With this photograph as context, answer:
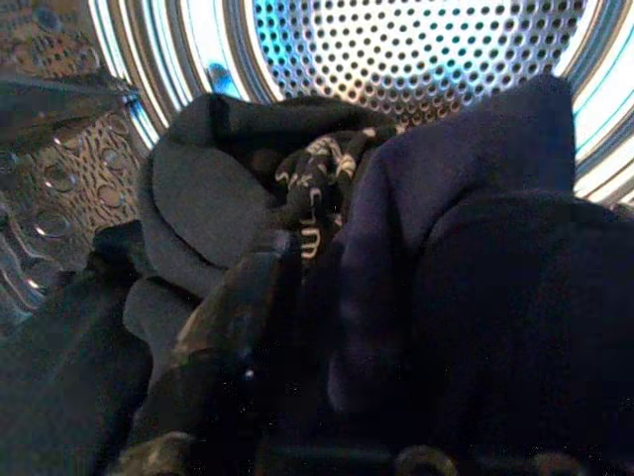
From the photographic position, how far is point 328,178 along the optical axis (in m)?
0.128

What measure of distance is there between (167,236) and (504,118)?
106 mm

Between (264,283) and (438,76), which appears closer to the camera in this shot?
(264,283)

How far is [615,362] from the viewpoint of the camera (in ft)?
0.229

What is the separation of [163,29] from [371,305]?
0.427m

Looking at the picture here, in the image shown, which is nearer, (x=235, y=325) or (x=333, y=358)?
(x=235, y=325)

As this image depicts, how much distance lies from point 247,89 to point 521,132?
0.391 m

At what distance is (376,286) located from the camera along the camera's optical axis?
0.099 meters

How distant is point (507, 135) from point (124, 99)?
16.09 inches

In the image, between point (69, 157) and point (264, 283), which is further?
point (69, 157)

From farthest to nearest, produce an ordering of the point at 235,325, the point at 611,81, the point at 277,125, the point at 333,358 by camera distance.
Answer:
the point at 611,81 → the point at 277,125 → the point at 333,358 → the point at 235,325

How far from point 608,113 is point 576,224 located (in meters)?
0.362

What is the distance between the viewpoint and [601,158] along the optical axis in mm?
380

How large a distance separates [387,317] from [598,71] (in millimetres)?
392

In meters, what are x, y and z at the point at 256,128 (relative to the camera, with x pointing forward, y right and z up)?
(0.149, -0.023, 0.039)

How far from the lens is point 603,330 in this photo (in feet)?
0.241

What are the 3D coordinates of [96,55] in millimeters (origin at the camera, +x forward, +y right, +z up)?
(396, -219, 177)

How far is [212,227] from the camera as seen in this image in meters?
0.120

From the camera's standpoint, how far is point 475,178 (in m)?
0.103

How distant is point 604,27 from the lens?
347 mm

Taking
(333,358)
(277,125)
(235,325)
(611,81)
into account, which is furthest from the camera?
(611,81)

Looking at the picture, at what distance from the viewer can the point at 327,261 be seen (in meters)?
0.108

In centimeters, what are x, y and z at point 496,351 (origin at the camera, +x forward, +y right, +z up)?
(8.2, 3.7, -2.4)
